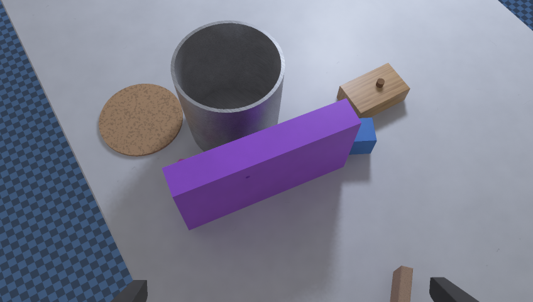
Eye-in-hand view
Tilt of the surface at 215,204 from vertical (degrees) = 0
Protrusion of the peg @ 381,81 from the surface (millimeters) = 8
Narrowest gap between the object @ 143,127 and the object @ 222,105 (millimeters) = 10
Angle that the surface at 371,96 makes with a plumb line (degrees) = 90
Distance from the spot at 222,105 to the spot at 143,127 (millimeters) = 101
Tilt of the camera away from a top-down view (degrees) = 27
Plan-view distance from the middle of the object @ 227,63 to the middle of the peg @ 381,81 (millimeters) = 185
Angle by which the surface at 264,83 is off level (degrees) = 88
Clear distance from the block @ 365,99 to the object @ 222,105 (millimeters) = 81
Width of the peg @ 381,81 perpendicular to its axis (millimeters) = 9
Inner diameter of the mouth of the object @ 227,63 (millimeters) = 108
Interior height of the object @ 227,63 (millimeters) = 114
